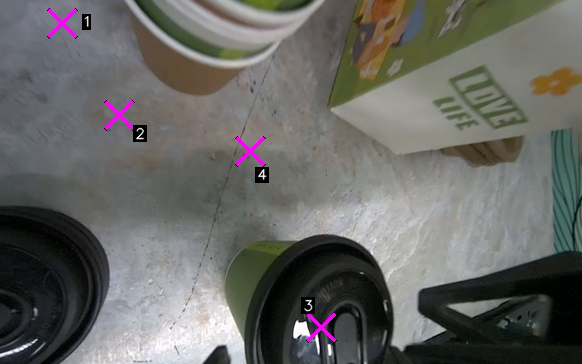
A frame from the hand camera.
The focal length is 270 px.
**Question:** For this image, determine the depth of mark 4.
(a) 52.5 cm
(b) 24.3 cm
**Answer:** (b)

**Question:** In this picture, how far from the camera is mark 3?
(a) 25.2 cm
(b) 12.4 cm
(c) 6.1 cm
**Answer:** (b)

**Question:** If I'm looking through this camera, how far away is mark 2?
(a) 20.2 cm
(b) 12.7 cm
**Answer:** (a)

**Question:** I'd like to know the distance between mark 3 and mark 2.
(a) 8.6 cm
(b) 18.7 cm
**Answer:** (b)

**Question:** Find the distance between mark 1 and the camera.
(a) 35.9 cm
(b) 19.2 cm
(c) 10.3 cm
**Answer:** (b)

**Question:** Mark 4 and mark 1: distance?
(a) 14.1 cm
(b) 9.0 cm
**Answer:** (a)

